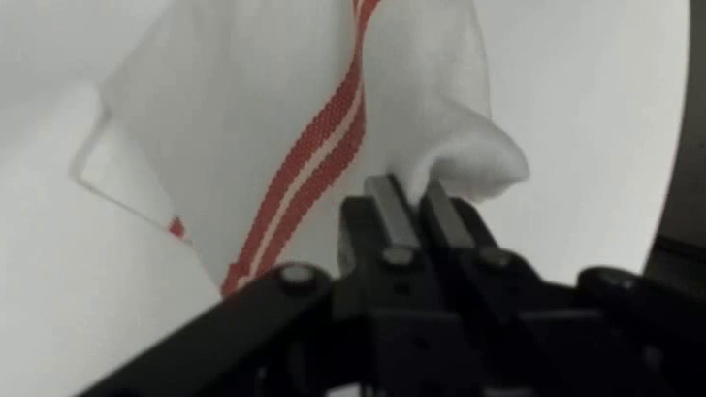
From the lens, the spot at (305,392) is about 12.5 cm away.
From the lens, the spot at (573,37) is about 46.5 cm away.
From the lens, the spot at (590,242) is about 49.2 cm away.
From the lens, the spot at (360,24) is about 18.7 cm away.
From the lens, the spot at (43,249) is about 43.6 cm away.
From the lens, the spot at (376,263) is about 13.1 cm away.
